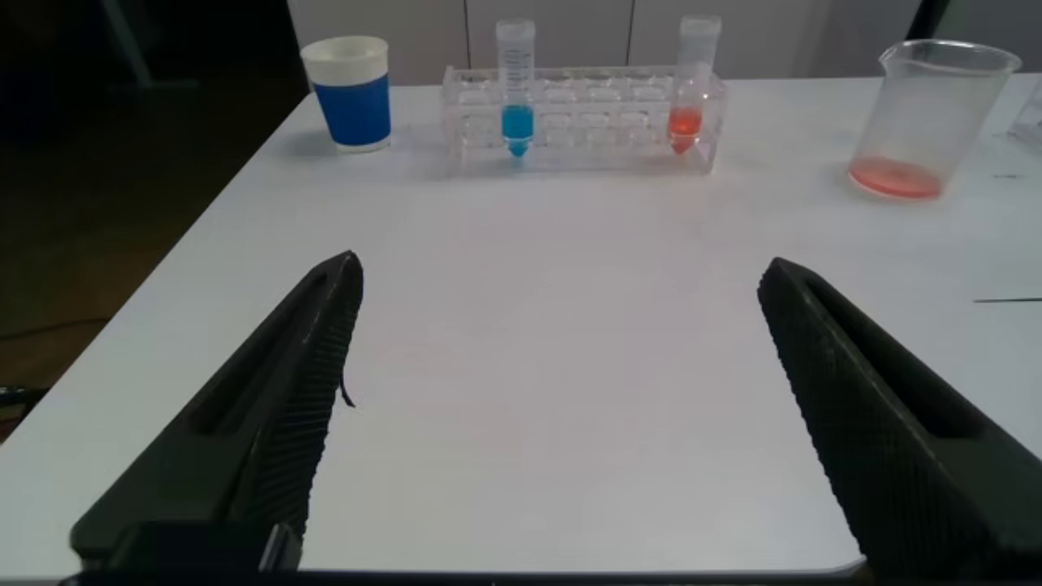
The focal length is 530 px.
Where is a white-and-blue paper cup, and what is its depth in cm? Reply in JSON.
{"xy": [355, 121], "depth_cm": 49.3}
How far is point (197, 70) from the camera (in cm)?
316.4
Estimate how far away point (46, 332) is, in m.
1.461
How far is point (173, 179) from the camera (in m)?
2.123
